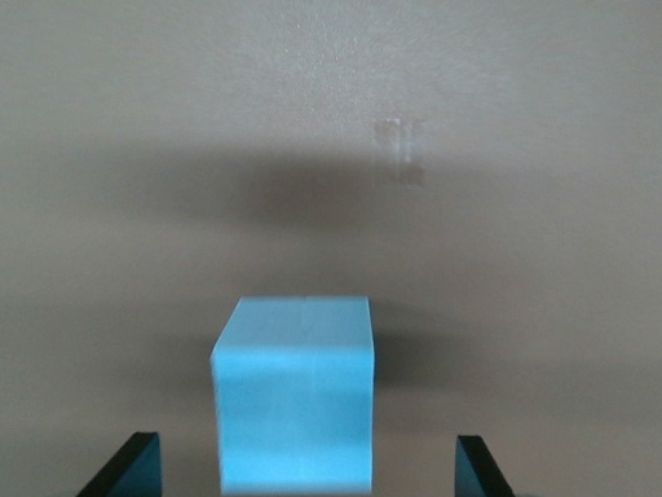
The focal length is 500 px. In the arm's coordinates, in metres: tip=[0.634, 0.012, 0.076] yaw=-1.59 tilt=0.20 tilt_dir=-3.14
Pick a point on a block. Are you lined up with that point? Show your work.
Block: at (295, 396)
Where the gripper would land: (314, 392)
Error right in the image ≈ -0.007 m
Error up in the image ≈ -0.001 m
Image right, in the arm's axes = (cos(yaw), sin(yaw)) = (cos(-1.59), sin(-1.59)) = (-0.019, -1.000)
Image up, in the arm's axes = (-sin(yaw), cos(yaw)) = (1.000, -0.019)
Move = error right * image right + error up * image up = -0.007 * (-0.019, -1.000) + (-0.001) * (1.000, -0.019) = (-0.001, 0.007) m
Goal = tip + move = (0.634, 0.012) + (-0.001, 0.007) = (0.633, 0.019) m
Distance to move = sqrt((-0.001)^2 + 0.007^2) = 0.007 m
Lined up (within 0.02 m)? 0.007 < 0.02, so yes
